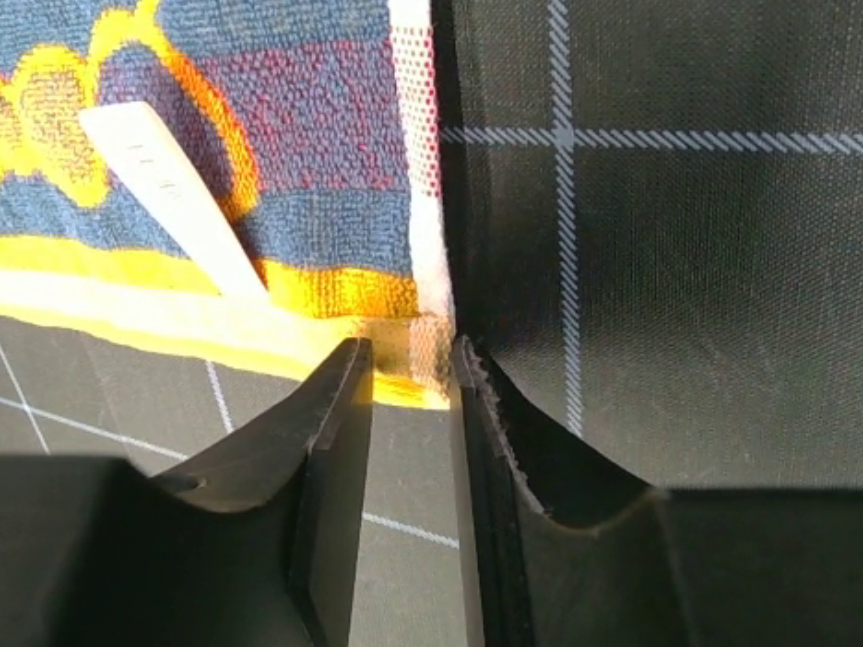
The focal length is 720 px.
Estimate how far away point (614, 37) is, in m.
0.11
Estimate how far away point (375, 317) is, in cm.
14.9
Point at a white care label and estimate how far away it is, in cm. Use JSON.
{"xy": [130, 133], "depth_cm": 14.6}
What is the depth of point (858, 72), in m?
0.10
